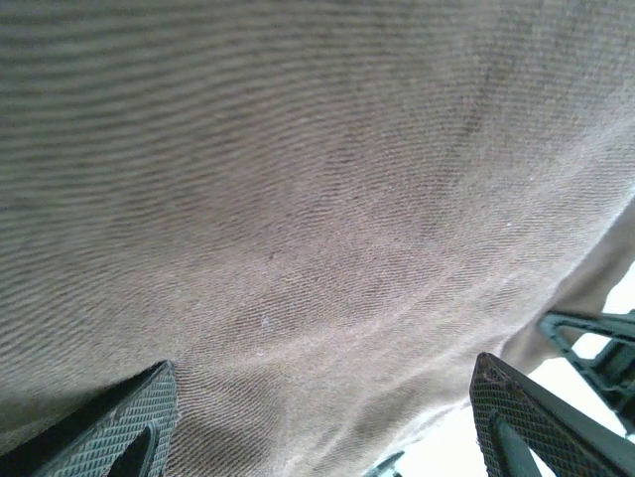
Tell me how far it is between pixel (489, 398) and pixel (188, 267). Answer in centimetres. 7.0 cm
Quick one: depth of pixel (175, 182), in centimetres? 6.3 cm
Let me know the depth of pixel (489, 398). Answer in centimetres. 8.4 cm
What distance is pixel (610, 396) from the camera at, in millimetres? 272 mm
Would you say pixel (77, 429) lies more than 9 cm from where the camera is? No
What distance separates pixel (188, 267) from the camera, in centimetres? 7.2 cm
